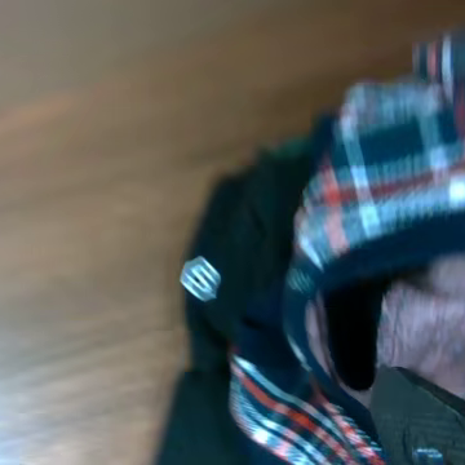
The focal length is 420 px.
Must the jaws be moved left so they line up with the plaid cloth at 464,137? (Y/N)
N
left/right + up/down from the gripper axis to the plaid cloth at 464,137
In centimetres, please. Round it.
right 10 cm / up 4 cm
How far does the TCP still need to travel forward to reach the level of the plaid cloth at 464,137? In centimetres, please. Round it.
around 8 cm
